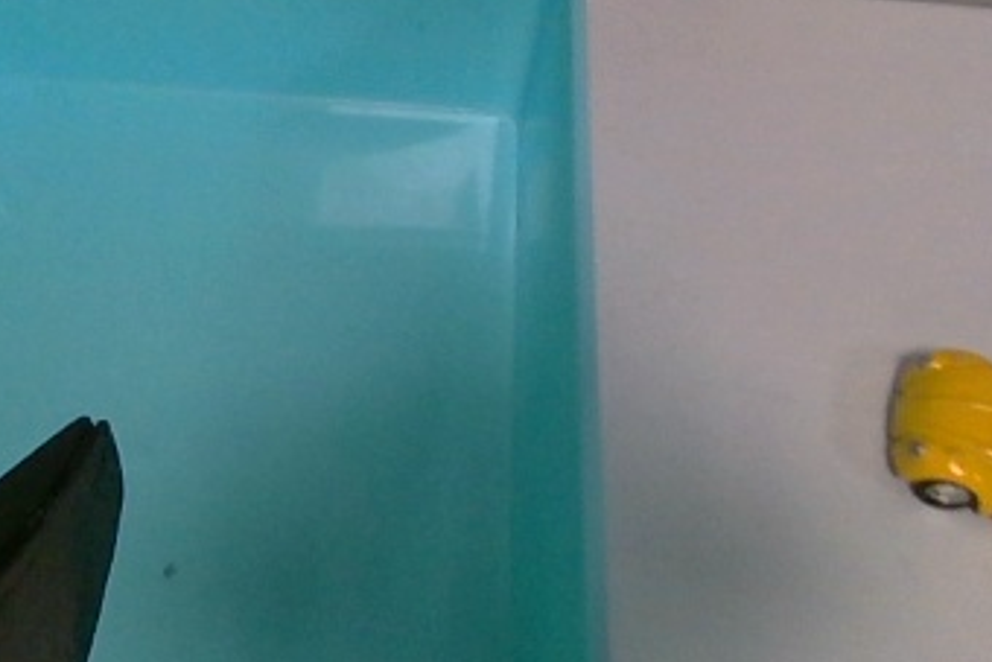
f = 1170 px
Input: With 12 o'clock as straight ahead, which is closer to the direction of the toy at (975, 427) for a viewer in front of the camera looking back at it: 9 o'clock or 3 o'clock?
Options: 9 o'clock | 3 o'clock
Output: 9 o'clock
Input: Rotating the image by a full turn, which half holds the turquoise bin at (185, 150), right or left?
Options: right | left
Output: left
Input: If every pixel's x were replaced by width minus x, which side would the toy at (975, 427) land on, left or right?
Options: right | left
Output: left
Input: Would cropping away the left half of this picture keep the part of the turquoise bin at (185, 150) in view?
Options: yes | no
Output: no
